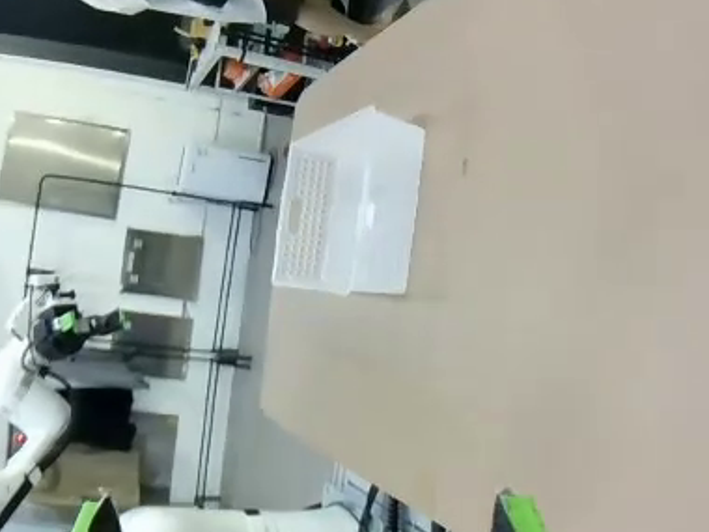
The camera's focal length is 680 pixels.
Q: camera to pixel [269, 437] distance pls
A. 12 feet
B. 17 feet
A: A
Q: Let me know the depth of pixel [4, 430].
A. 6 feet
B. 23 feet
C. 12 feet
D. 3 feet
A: C
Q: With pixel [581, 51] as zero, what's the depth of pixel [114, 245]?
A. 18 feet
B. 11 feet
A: B
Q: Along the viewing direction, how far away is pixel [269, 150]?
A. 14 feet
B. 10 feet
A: A
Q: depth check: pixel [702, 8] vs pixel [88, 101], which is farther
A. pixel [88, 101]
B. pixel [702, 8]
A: A
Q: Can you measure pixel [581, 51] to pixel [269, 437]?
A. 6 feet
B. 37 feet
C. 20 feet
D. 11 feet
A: D
